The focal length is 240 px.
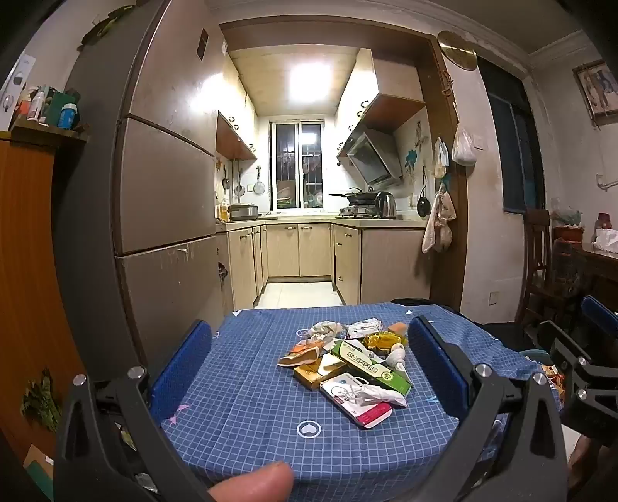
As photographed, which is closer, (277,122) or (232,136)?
(232,136)

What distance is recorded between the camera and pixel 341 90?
2273 mm

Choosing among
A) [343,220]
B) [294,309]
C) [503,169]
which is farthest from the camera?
[343,220]

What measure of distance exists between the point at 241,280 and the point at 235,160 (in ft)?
6.697

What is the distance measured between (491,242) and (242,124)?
2434mm

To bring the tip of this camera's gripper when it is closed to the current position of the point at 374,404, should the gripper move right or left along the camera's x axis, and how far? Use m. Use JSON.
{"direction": "right", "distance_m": 0.102}

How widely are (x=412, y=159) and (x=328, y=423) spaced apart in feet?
6.338

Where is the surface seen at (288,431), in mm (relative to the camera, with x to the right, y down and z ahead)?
(-33, 264, 283)

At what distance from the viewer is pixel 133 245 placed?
18.00 inches

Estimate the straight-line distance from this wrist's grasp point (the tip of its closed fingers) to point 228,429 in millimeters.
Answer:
302

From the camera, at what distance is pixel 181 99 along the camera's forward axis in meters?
0.565

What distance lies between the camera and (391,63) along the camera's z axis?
1226 mm

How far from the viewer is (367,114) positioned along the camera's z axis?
1.641 meters

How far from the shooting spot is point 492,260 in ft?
3.879

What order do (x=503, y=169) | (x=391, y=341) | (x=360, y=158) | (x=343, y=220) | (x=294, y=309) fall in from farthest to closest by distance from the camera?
(x=360, y=158)
(x=343, y=220)
(x=503, y=169)
(x=294, y=309)
(x=391, y=341)

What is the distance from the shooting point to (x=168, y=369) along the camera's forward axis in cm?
7.1

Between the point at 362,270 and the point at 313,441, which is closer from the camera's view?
the point at 313,441

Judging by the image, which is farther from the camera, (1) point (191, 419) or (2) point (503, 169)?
(2) point (503, 169)

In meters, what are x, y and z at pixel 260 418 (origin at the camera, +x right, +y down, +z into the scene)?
(-0.079, 0.260, 0.308)

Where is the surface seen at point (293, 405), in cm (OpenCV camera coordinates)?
(-2.9, 25.4, 34.4)

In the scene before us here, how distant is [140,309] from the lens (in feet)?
1.547

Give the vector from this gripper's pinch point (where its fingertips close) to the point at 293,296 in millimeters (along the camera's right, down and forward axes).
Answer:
(-181, 403, 2388)

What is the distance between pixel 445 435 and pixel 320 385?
239 mm

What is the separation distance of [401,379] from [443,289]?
1202 millimetres

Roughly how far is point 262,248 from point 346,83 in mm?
2118

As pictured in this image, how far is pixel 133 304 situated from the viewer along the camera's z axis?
447 mm

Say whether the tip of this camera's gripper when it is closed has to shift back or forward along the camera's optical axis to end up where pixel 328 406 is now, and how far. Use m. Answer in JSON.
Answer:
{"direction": "forward", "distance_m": 0.208}
